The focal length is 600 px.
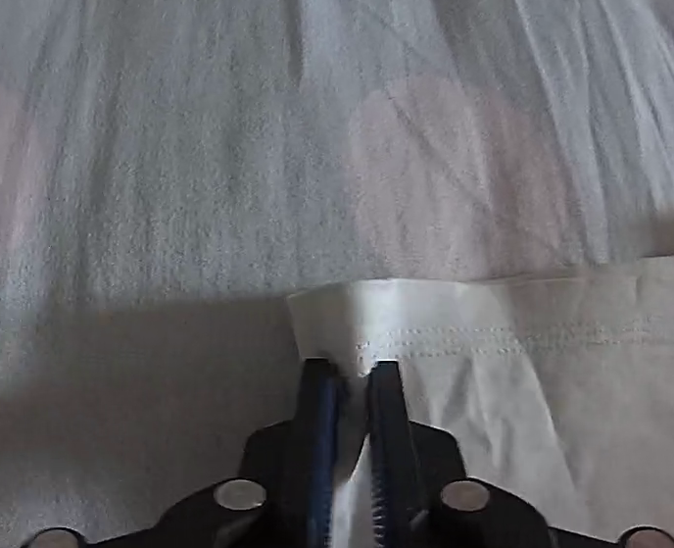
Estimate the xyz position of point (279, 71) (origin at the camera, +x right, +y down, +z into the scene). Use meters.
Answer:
(-0.017, -0.060, 0.173)

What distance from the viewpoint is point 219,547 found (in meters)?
0.072

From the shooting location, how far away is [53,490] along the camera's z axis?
0.409ft

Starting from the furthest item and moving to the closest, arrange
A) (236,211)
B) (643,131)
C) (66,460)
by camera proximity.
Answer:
1. (643,131)
2. (236,211)
3. (66,460)

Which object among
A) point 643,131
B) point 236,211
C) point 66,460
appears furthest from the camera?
point 643,131

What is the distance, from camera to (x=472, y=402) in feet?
0.483

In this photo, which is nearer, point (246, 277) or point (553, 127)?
point (246, 277)

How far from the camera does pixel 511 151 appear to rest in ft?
0.598

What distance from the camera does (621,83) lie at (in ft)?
0.671

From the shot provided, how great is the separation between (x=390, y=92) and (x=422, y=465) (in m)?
0.121

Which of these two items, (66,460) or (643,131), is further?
(643,131)

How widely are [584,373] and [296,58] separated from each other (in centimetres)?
12.6

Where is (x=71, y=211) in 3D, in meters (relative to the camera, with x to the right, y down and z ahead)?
(-0.069, -0.015, 0.146)

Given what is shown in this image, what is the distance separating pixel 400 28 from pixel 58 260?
5.10 inches

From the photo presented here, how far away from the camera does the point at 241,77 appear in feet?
0.556

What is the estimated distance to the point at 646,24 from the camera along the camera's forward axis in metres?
0.223

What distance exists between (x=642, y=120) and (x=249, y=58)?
145 mm

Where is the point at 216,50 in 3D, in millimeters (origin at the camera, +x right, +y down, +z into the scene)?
(-37, -67, 171)

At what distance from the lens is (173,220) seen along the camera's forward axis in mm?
152

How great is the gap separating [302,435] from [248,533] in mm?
25

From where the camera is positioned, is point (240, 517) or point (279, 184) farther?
point (279, 184)

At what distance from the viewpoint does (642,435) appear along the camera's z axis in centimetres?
15.4

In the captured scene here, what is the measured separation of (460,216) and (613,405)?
0.071 m
